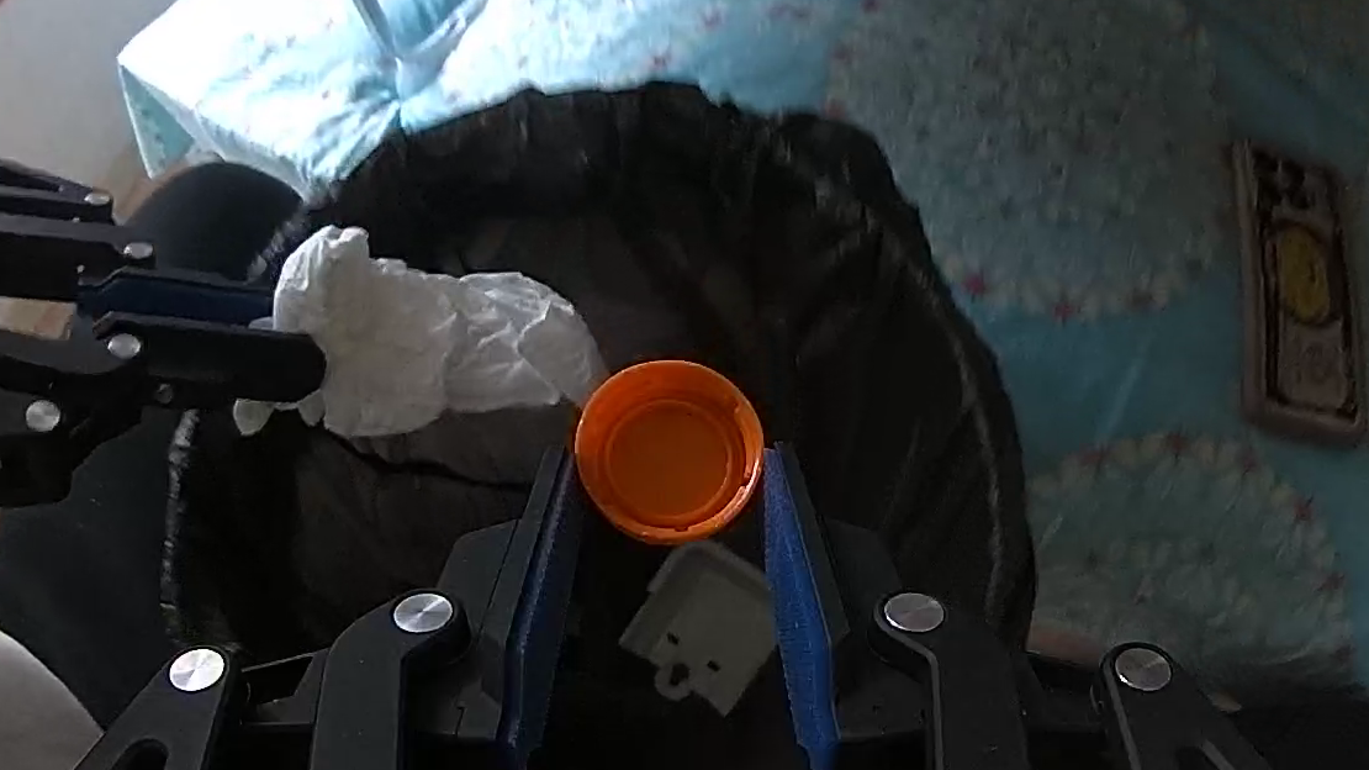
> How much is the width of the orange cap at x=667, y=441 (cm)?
Approximately 3.1 cm.
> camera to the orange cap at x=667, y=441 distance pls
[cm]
12.2 cm from the camera.
